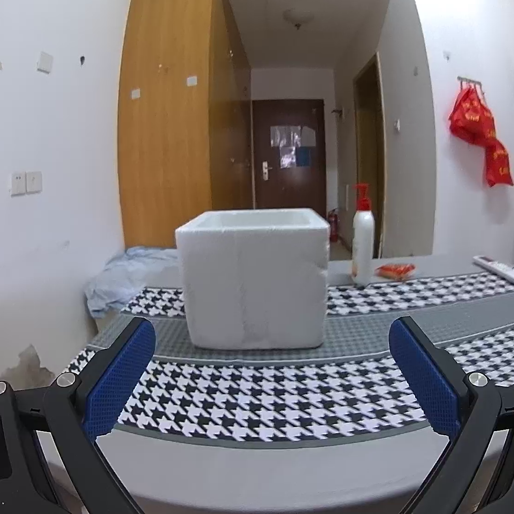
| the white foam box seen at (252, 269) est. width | 7 in. |
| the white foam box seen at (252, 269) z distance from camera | 13 in. |
